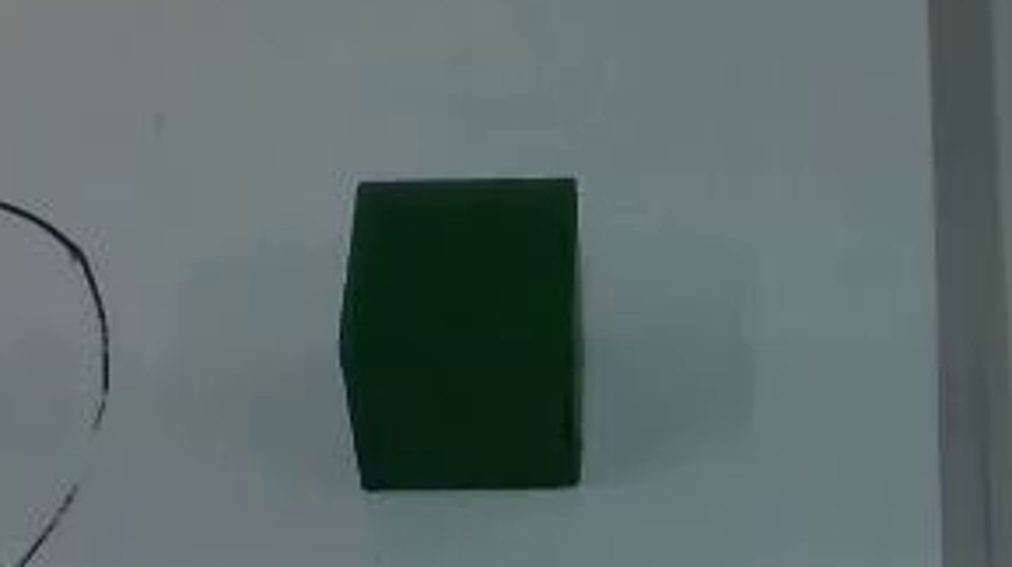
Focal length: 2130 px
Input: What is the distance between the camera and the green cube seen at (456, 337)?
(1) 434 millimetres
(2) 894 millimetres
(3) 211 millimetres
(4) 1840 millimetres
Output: (1)
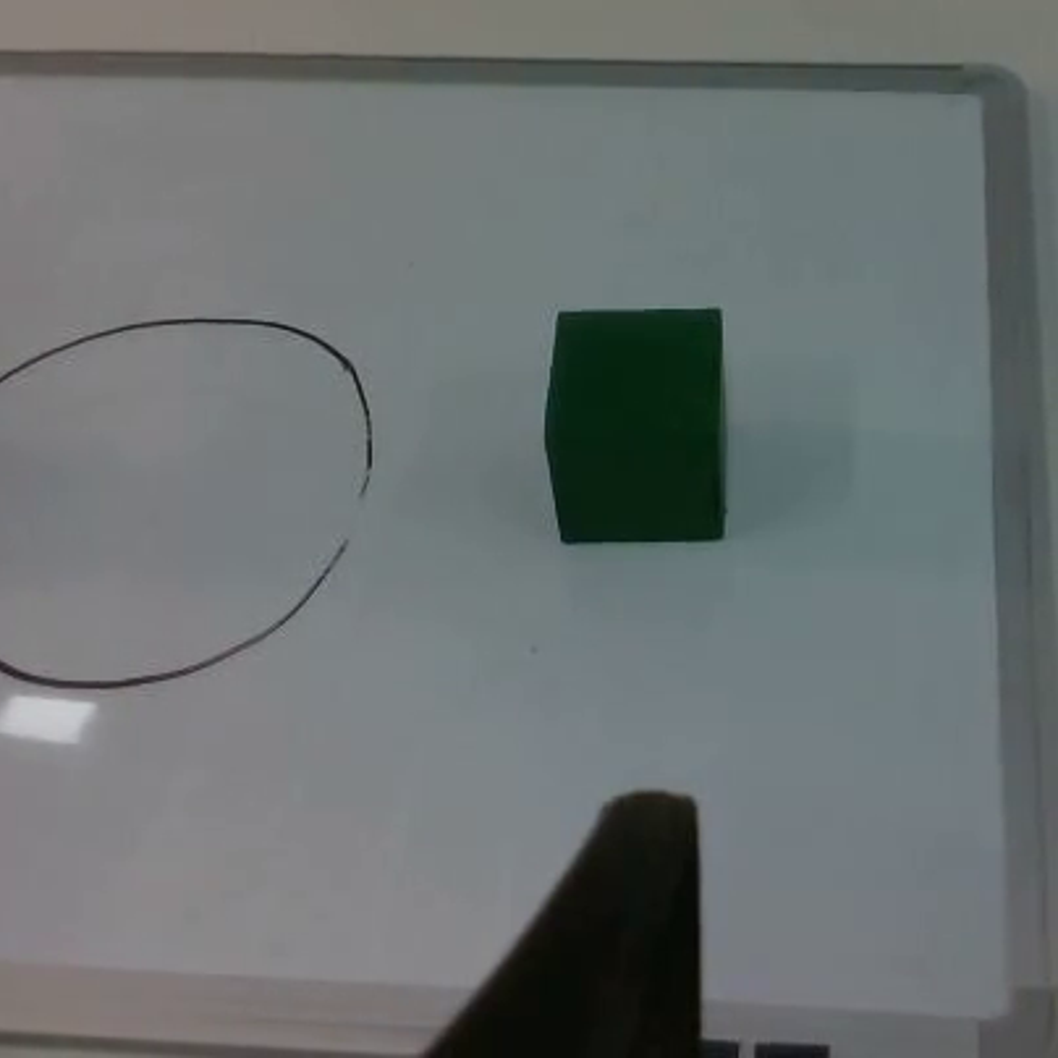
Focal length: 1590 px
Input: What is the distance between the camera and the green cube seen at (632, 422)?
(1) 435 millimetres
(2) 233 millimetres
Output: (1)
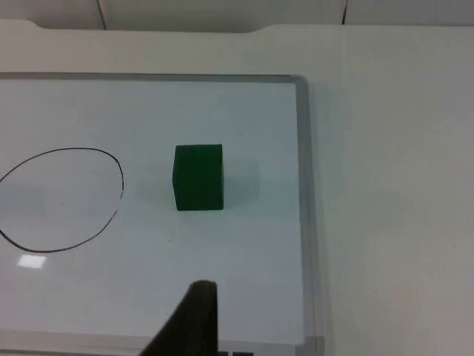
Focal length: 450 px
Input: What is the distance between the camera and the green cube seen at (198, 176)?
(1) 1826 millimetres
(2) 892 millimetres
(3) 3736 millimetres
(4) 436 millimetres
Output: (4)
